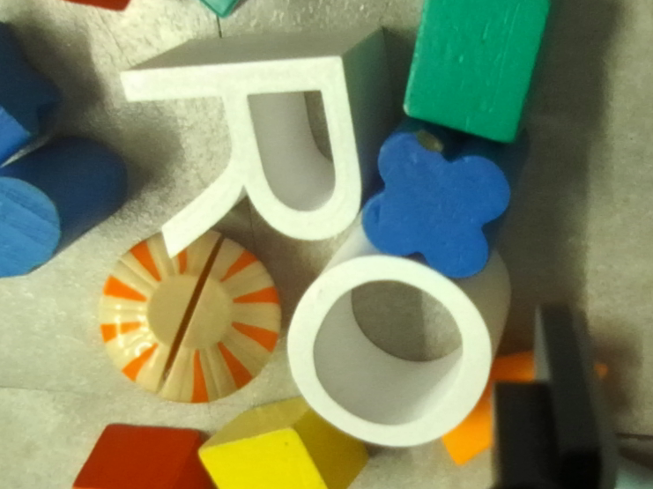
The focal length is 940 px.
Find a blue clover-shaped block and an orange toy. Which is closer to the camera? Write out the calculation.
Blue clover-shaped block: at (448, 170), depth: about 25.0 cm
Orange toy: at (142, 484), depth: about 34.6 cm
Compare the depths: 25.0 < 34.6
Closer: blue clover-shaped block
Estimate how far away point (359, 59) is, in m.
0.255
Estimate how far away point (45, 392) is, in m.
0.370
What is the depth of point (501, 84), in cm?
24.3
